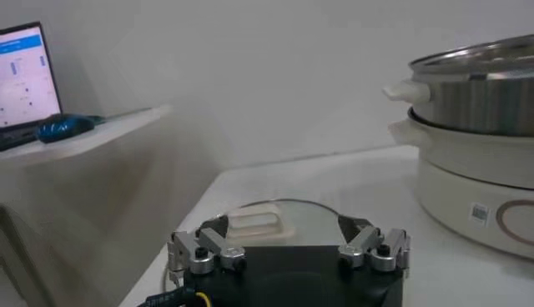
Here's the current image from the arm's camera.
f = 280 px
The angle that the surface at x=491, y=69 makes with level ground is 87°.
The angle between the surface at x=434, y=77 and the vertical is 2°.
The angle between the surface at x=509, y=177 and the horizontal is 86°.
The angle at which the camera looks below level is 18°.
